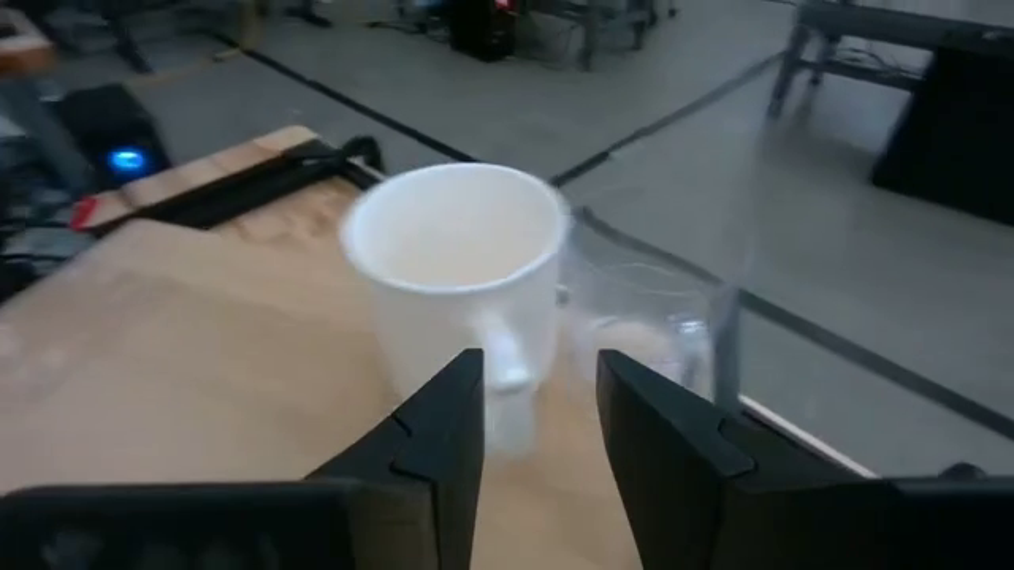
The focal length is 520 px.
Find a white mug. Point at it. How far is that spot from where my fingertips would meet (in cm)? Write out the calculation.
Where the fingertips would meet: at (554, 371), depth ~ 10.9 cm
White mug: at (455, 228), depth ~ 22.1 cm
Ahead = object depth - fingertip depth = 22.1 - 10.9 = 11.2 cm
Right of the fingertips ~ -3.2 cm
Down from the fingertips ~ -4.2 cm
Total distance = sqrt(ahead**2 + right**2 + down**2) = sqrt(11.2**2 + (-3.2)**2 + (-4.2)**2) = 12.4 cm
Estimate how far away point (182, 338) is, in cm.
27.7
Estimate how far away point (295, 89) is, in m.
2.991
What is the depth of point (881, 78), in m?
2.413
